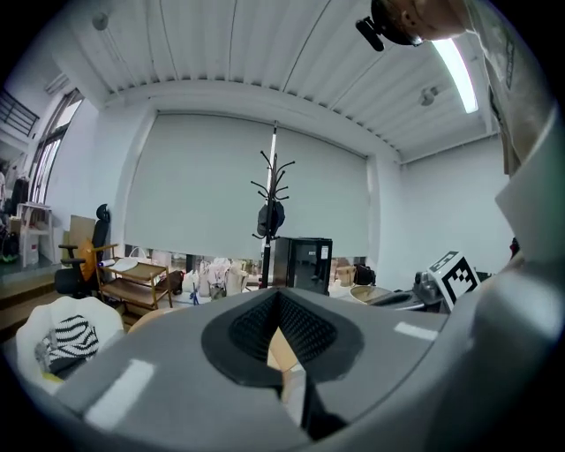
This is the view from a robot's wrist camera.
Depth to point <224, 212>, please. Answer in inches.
Approx. 55.2 in.
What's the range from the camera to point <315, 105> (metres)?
Approx. 1.526 m.
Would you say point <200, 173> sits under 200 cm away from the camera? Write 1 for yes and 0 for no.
1
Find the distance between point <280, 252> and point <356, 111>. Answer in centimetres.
Approx. 232.5 cm.
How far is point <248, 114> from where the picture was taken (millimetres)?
Approx. 1501 mm.
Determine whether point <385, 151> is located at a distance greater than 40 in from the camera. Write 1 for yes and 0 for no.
1
